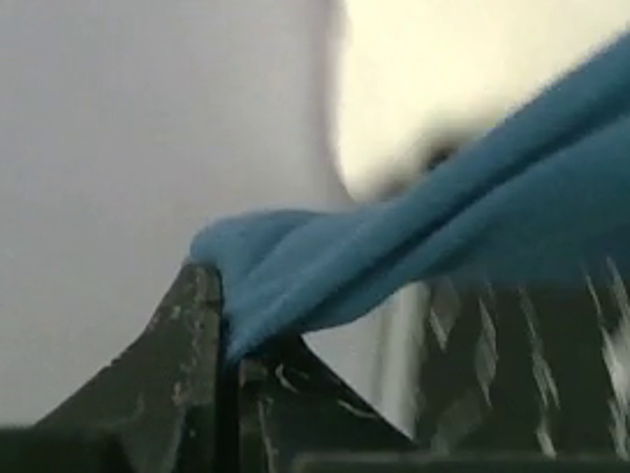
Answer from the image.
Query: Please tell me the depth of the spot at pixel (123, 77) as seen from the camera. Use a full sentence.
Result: Relative to the camera, the spot at pixel (123, 77) sits at a depth of 44.1 centimeters.
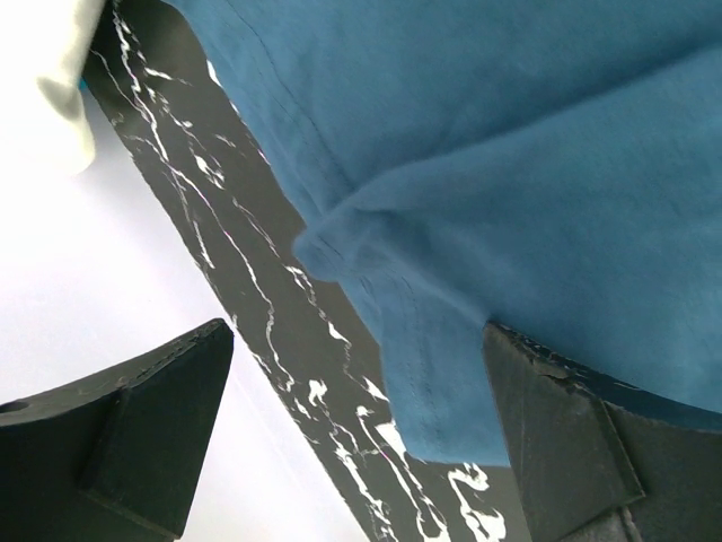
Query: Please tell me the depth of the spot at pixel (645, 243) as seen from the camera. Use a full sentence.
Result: Relative to the camera, the spot at pixel (645, 243) sits at a depth of 10.9 centimeters.
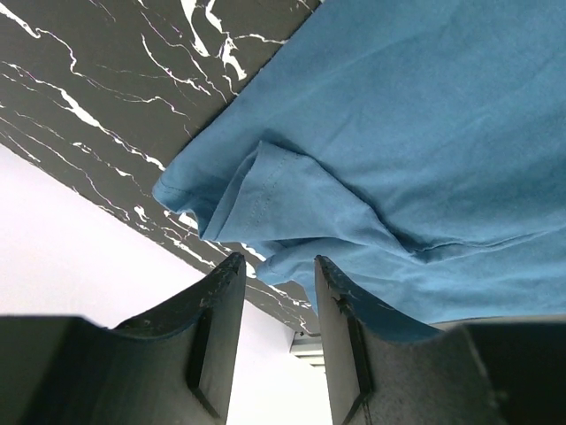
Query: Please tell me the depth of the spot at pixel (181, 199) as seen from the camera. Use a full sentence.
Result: Relative to the camera, the spot at pixel (181, 199) sits at a depth of 23.1 centimeters.
